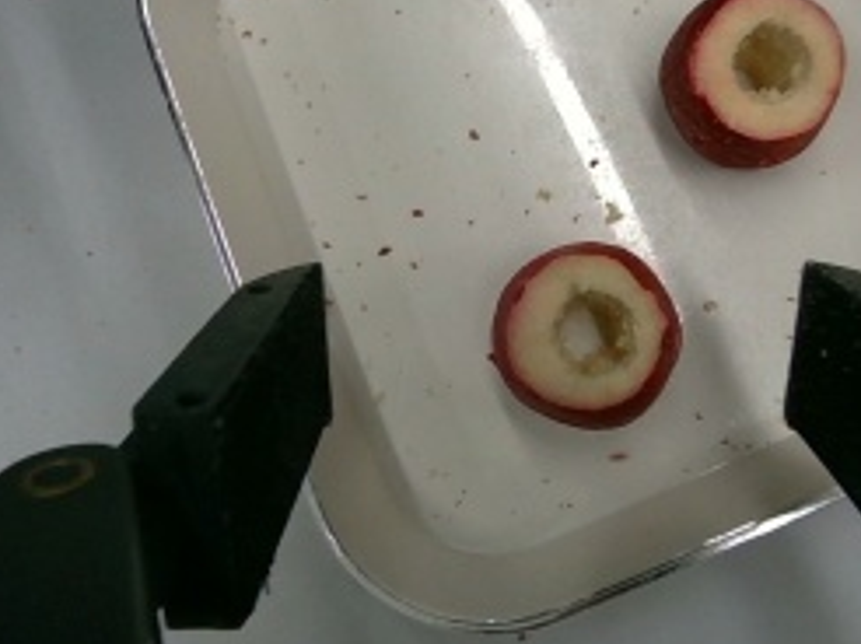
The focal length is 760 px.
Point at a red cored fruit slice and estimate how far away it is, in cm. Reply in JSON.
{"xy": [589, 337], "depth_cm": 13.6}
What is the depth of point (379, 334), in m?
0.143
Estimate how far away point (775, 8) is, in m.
0.126
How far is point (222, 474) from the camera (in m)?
0.065
